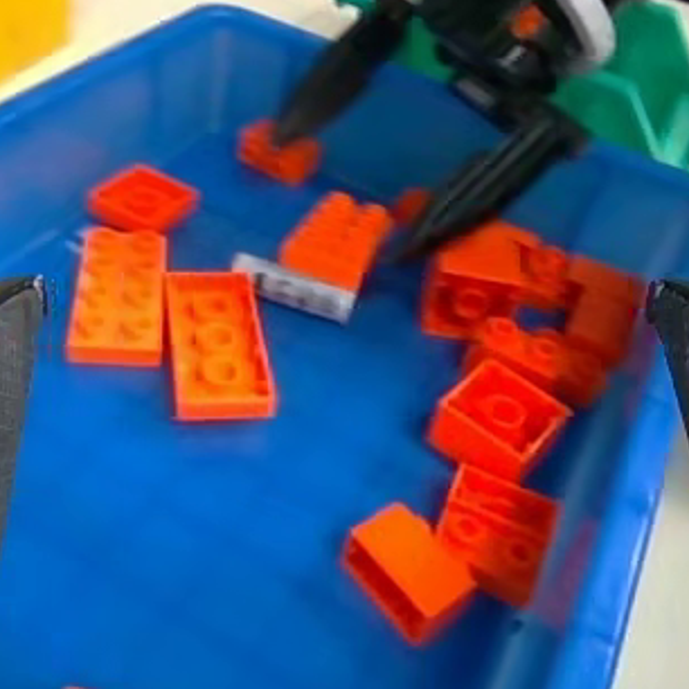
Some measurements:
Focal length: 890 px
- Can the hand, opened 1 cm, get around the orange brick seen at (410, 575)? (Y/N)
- N
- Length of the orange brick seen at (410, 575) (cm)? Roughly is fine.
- 3 cm
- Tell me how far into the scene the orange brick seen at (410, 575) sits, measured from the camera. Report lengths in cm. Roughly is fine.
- 23 cm
